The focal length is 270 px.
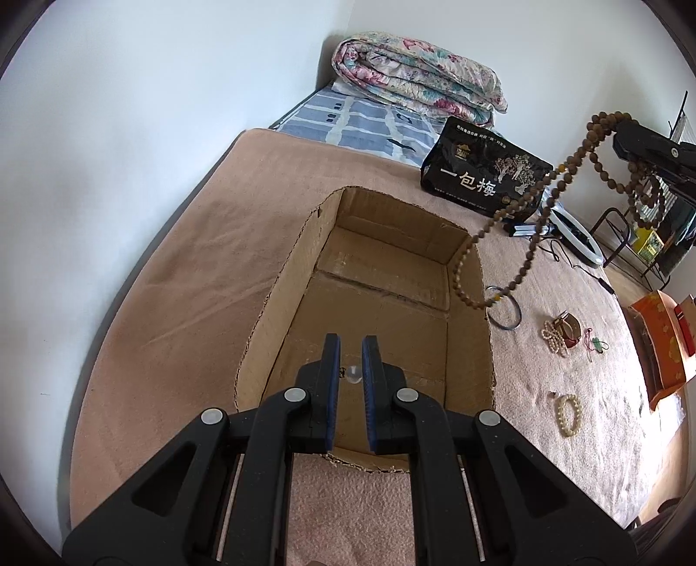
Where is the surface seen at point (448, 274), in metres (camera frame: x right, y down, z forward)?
(0.123, 0.000, 0.319)

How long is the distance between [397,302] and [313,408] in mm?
209

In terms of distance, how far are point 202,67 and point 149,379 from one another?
364 millimetres

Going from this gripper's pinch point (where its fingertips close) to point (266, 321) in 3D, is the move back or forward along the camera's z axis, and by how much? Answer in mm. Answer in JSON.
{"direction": "forward", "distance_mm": 47}

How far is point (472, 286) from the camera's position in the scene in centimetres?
25.5

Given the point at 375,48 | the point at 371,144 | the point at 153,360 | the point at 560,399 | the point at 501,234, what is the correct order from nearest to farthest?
1. the point at 153,360
2. the point at 560,399
3. the point at 501,234
4. the point at 371,144
5. the point at 375,48

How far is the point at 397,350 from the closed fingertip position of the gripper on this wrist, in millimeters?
125

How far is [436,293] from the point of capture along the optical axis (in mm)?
296

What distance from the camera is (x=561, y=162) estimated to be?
131.8 centimetres

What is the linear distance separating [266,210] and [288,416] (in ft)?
0.99

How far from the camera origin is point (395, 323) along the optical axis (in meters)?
0.26

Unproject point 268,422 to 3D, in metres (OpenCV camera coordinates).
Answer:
(-0.023, 0.041, 0.065)

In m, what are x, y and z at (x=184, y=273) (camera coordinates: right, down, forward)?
(-0.172, -0.001, 0.242)

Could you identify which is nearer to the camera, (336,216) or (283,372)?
(283,372)

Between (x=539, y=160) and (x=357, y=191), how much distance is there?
357 mm

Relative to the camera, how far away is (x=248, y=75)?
14.01 inches

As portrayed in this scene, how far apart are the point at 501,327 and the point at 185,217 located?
16.51 inches

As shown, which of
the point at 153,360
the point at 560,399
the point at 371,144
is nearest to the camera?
the point at 153,360

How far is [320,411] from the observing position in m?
0.07

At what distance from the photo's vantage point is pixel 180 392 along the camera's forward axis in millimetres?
172

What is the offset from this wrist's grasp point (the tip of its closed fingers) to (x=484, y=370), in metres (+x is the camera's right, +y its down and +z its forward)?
(0.109, 0.042, 0.056)

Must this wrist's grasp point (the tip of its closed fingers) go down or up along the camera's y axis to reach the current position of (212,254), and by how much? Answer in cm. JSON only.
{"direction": "up", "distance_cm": 5.6}

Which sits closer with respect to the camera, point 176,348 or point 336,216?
point 176,348

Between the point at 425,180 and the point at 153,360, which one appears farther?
the point at 425,180

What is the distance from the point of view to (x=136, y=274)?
0.756 ft

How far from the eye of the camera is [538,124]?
1.19 metres

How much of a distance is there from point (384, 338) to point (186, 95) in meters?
0.37
